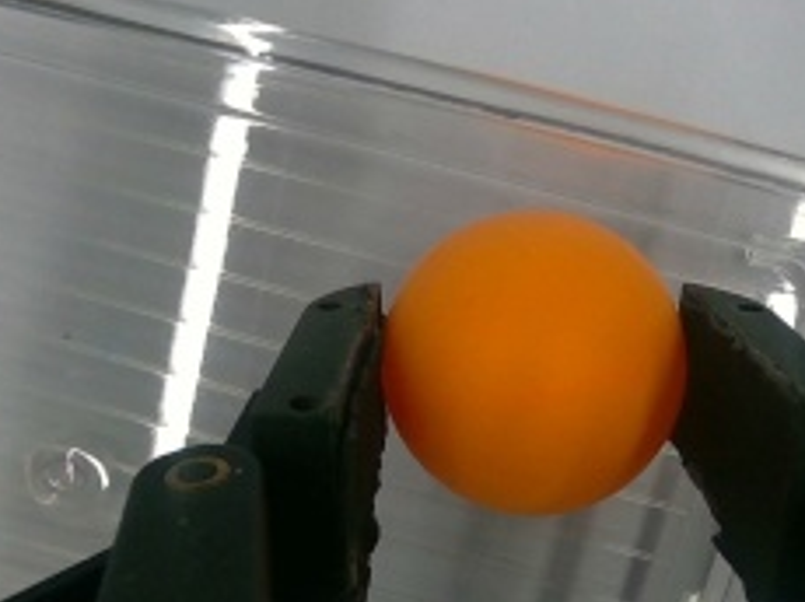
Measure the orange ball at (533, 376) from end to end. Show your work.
Actual size: about 3.7 cm
Edges: (533, 211), (533, 512)
Size in the image = 512 - 211 = 301 px
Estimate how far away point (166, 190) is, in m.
0.143
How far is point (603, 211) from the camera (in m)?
0.140
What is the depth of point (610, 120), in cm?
13.8
